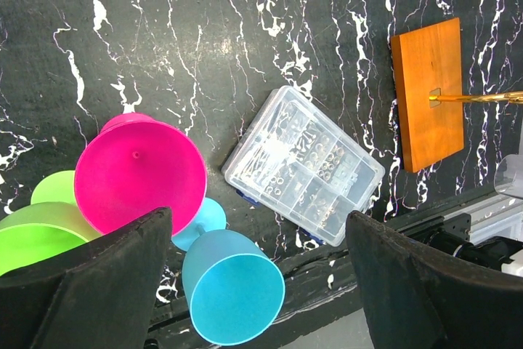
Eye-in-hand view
sideways offset of the blue cup at x=232, y=279 from fingertips: 27 millimetres left
the pink cup at x=140, y=169 lateral displacement from the fingertips: 111 millimetres left
the pink cup at x=140, y=169 forward offset from fingertips along the approach axis: 111 millimetres
